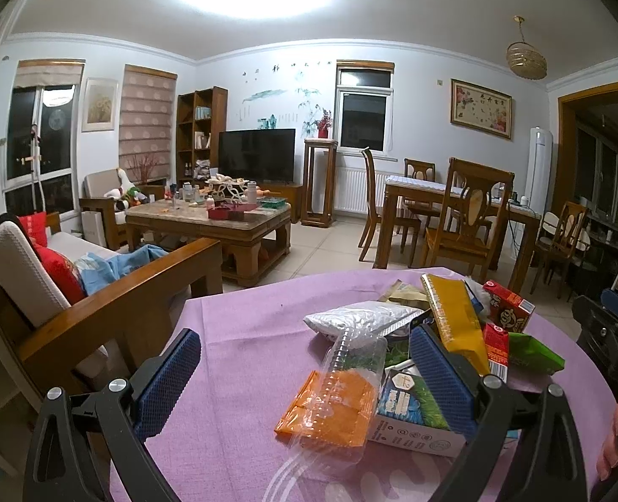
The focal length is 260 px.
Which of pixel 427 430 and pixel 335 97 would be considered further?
pixel 335 97

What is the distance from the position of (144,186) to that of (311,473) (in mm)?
3488

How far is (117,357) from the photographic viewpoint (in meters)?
0.600

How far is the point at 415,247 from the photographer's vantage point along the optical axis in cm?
253.8

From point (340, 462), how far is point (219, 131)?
4219mm

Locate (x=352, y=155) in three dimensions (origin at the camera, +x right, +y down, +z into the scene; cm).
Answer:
(60.9, -134.5, 346.7)

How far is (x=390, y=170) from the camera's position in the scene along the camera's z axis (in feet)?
11.167

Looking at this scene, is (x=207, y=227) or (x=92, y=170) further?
(x=92, y=170)

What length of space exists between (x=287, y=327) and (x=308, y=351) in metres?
0.044

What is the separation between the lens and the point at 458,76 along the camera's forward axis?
2.614 m

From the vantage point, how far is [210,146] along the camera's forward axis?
356.5 cm

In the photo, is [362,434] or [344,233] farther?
[344,233]

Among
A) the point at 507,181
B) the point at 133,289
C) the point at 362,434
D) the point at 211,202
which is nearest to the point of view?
the point at 362,434

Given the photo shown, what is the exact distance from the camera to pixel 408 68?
280.4cm

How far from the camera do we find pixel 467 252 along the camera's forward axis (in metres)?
1.441

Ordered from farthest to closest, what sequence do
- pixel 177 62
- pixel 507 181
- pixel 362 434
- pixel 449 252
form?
pixel 177 62 > pixel 449 252 > pixel 507 181 > pixel 362 434

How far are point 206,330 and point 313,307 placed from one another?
0.430 feet

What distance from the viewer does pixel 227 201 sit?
200.9cm

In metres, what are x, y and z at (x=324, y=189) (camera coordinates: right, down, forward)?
(0.209, -0.826, 3.471)

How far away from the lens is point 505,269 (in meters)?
2.331

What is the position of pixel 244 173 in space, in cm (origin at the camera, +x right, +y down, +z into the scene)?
(-91.8, -110.6, 352.7)

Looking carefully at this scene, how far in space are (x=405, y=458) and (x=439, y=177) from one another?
12.297 feet

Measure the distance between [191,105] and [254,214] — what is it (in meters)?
2.994
